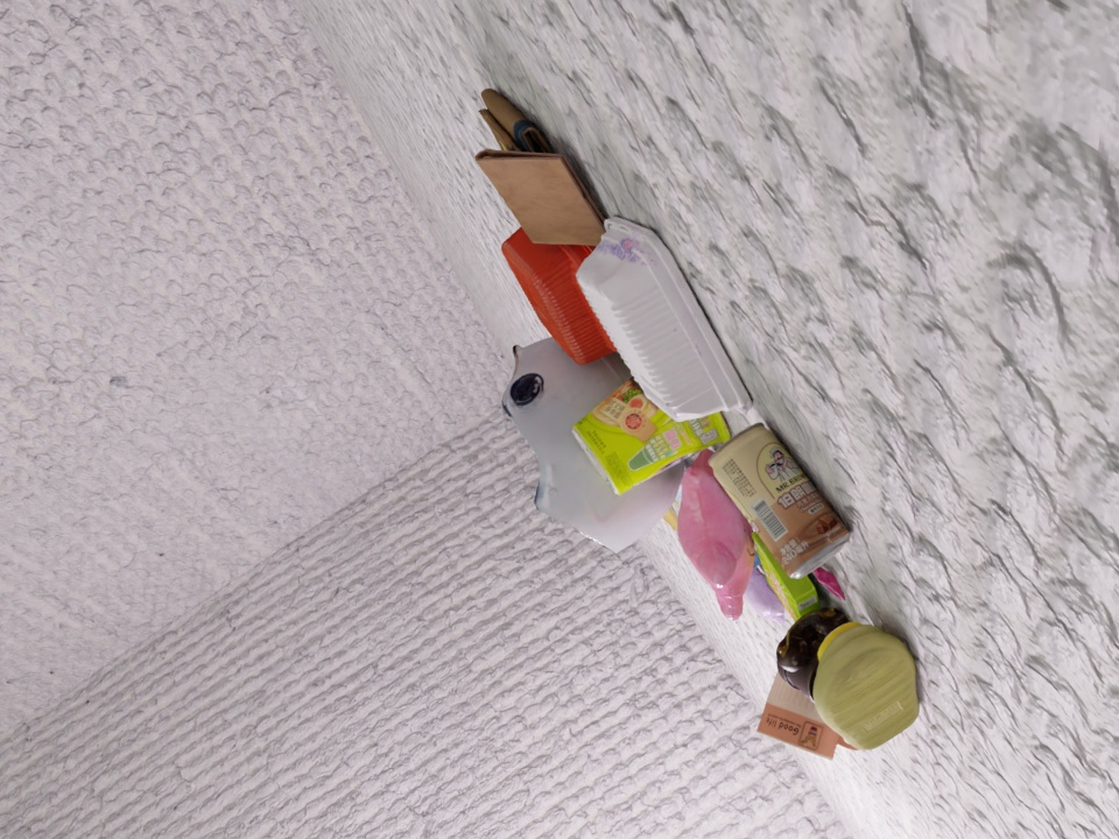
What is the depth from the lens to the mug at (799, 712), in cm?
113.8
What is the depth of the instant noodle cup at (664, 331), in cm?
87.8
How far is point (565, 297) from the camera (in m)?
1.033
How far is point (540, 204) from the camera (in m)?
0.930
